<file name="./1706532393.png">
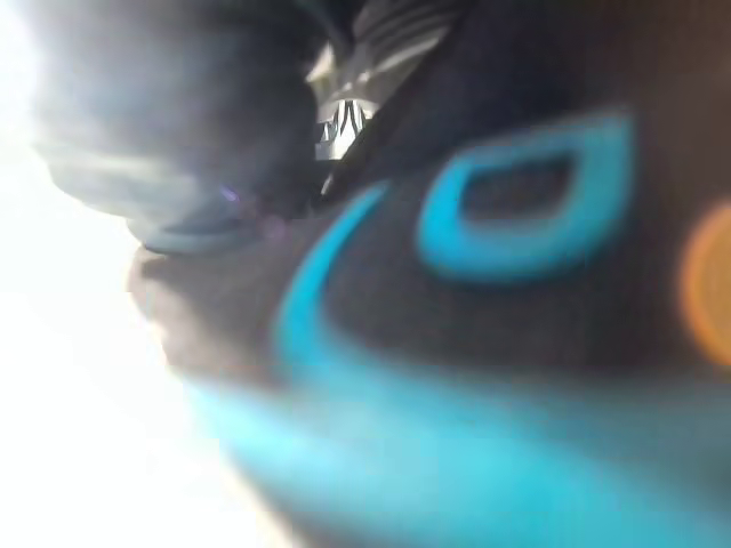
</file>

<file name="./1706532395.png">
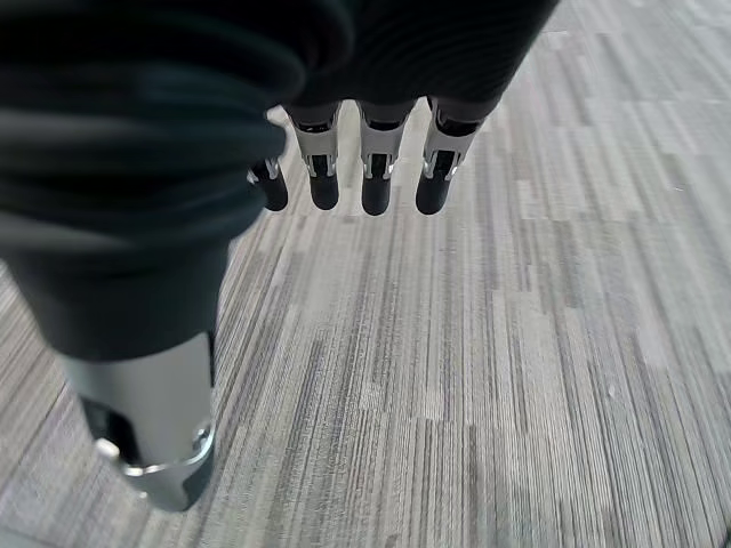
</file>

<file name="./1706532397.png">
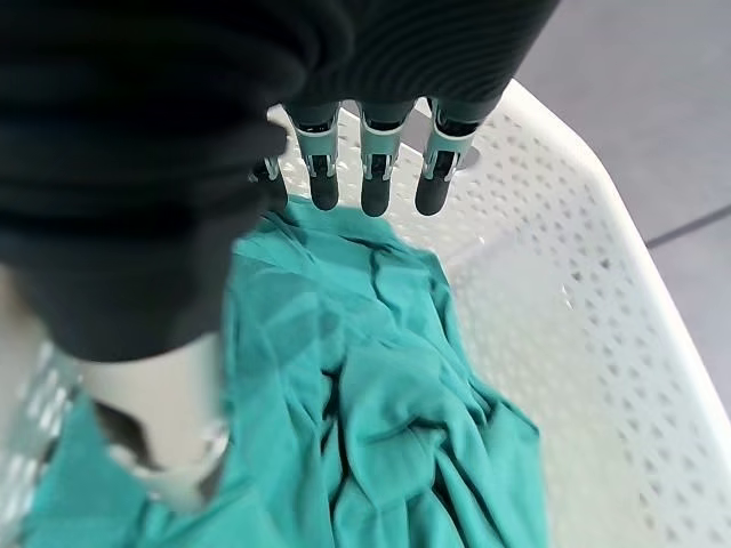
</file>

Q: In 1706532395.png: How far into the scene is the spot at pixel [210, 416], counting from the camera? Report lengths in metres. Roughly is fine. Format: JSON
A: {"answer_m": 0.07}
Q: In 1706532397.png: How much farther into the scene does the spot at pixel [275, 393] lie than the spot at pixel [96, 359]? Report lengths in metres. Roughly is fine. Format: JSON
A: {"answer_m": 0.12}
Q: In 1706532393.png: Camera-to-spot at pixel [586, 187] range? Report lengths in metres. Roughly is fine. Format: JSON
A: {"answer_m": 0.06}
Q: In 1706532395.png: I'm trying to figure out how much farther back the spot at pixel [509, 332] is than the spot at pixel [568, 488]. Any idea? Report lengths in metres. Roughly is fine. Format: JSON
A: {"answer_m": 0.12}
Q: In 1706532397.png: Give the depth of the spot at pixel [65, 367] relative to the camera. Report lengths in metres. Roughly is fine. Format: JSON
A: {"answer_m": 0.19}
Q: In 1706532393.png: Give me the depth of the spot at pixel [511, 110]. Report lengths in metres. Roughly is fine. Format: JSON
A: {"answer_m": 0.08}
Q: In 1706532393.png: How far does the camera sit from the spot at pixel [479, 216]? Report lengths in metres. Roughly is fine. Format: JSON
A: {"answer_m": 0.07}
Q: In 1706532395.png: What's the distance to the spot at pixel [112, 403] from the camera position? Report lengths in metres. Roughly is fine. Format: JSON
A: {"answer_m": 0.06}
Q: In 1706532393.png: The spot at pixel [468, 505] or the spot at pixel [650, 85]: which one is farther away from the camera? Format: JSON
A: {"answer": "spot at pixel [650, 85]"}
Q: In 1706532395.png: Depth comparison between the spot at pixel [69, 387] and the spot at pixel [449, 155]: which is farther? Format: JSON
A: {"answer": "spot at pixel [69, 387]"}
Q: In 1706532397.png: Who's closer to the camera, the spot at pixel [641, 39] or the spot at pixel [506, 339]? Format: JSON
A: {"answer": "spot at pixel [506, 339]"}
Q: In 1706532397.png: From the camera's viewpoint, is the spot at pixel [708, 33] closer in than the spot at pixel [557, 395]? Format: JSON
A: {"answer": false}
